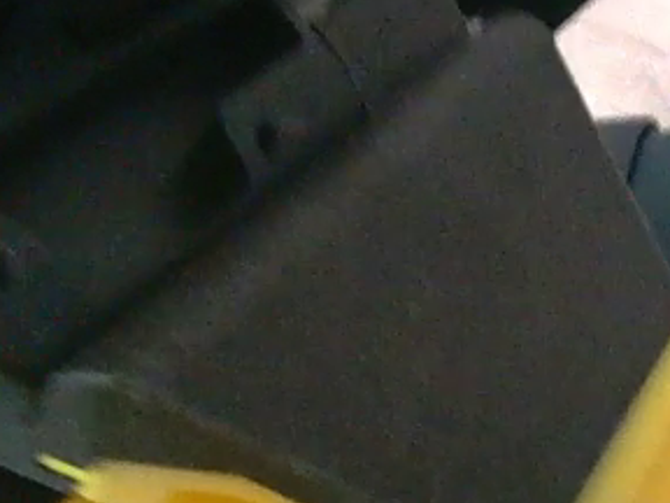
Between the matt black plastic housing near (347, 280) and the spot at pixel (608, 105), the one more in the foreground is the matt black plastic housing near (347, 280).
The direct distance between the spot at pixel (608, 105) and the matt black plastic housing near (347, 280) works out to 0.39 m.
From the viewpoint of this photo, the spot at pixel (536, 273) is 0.08 m away.
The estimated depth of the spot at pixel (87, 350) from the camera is 0.06 m.
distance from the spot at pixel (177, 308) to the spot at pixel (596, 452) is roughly 0.04 m
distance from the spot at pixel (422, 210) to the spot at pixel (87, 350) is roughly 0.03 m
